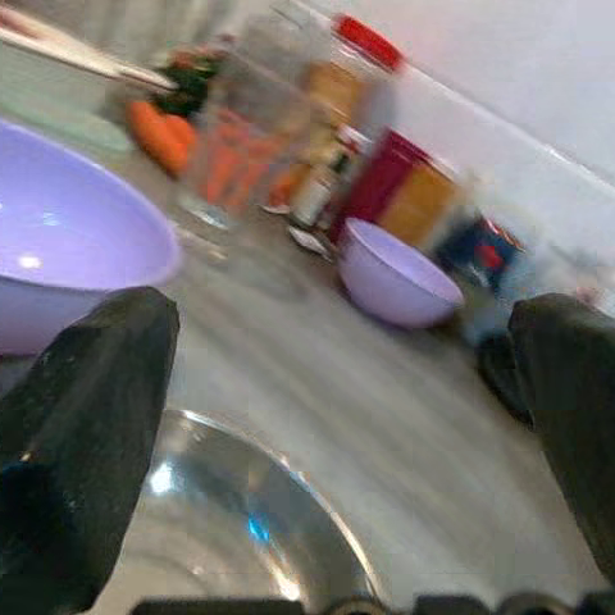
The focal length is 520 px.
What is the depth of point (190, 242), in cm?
40.0
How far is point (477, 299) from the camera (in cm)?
56.7
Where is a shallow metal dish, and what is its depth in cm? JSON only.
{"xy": [226, 524], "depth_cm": 17.7}
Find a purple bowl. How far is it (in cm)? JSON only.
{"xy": [391, 281], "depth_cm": 47.2}
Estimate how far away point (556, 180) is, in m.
0.62
